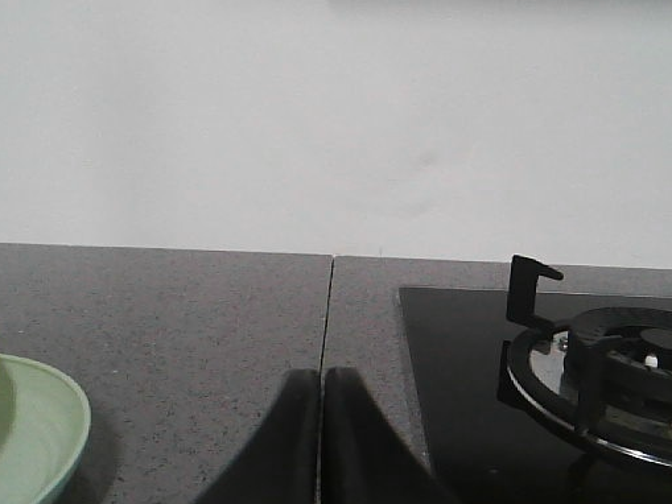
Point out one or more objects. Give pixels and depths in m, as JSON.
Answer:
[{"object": "gas burner", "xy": [642, 368], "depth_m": 0.364}]

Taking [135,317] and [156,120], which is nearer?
[135,317]

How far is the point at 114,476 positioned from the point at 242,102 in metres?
0.406

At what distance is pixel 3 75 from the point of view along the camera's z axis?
0.622 metres

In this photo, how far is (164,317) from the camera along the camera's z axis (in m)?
0.488

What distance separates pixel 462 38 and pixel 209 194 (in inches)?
11.26

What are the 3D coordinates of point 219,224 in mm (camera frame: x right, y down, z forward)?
(-119, -28, 666)

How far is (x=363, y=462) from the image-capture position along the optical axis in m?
0.084

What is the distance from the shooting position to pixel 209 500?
7.5 cm

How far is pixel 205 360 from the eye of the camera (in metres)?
0.424

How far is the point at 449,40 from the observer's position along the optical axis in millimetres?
610

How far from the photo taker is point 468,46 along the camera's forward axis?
611mm

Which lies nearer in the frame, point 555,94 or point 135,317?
point 135,317

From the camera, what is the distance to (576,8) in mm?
600

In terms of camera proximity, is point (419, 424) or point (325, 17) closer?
point (419, 424)

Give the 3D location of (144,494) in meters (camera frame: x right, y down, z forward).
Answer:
(-0.088, 0.111, 0.299)

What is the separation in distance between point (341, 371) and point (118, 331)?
1.251 feet

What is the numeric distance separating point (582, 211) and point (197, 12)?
0.420 meters
